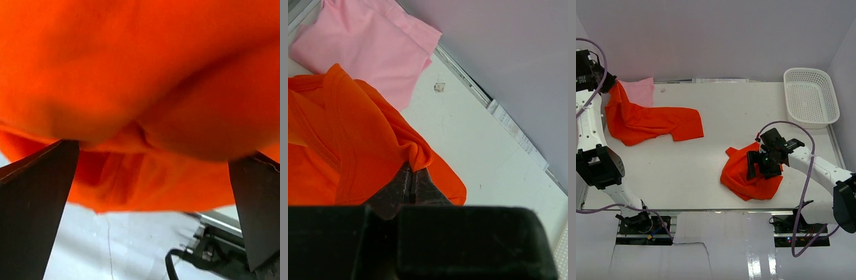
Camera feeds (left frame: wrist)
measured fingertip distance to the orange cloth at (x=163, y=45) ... 6.7 centimetres.
